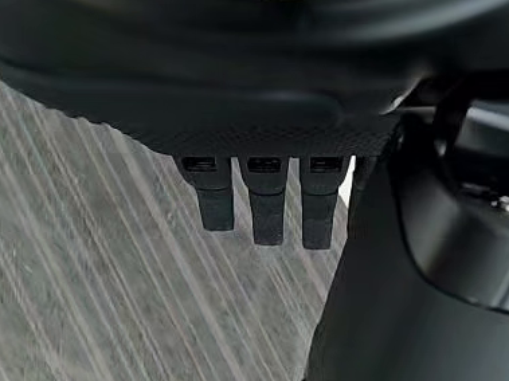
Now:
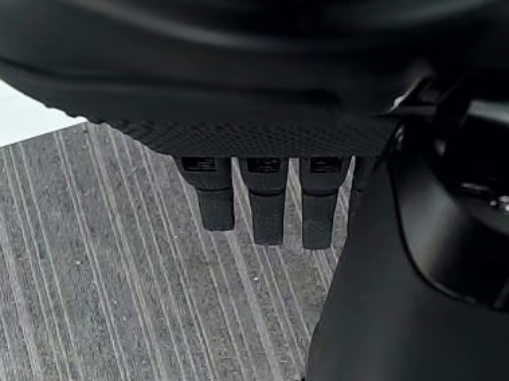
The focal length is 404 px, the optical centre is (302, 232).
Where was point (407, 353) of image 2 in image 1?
on the gripper
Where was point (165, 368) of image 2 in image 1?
[82, 315]
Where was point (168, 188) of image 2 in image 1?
[62, 136]
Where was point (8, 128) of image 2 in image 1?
out of view
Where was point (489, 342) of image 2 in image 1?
on the gripper
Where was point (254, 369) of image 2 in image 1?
[178, 305]
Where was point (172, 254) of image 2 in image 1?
[75, 201]
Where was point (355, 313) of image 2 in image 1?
on the gripper
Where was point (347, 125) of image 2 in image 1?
on the gripper
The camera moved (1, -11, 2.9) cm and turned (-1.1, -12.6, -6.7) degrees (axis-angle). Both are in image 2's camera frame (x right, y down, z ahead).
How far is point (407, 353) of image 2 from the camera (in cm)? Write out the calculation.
Same point in image 1: it moves with the camera, so can't triangulate
Estimated depth ≈ 6.5 cm
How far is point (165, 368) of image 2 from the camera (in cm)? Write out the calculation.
Same point in image 1: (82, 315)
Lens distortion: small
With the camera's turn undone = (82, 315) rotated by (1.1, 12.6, 6.7) degrees = (180, 281)
Disparity in y = 281 − 368 = -87 px
Pixels from centre = 281 − 232 = 49 px
Depth = (focal length × move down − pixels from centre × move ahead) / disparity = (404 × (-11) − 49 × 2.9) / (-87) = (-4444 − 142.1) / (-87) = -4586.1 / (-87) = 52.7 cm
